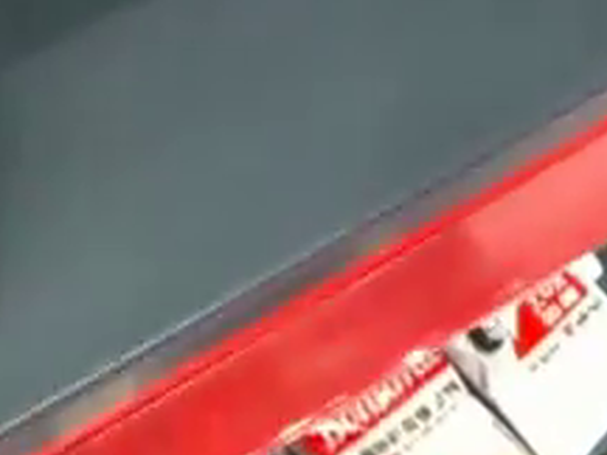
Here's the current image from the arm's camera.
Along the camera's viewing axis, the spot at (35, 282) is 10.3 in out.
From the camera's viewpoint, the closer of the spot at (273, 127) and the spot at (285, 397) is the spot at (285, 397).
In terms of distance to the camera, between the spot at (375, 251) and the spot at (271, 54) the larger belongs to the spot at (271, 54).
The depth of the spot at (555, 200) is 11.2 in.
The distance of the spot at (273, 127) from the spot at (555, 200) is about 3.5 in.
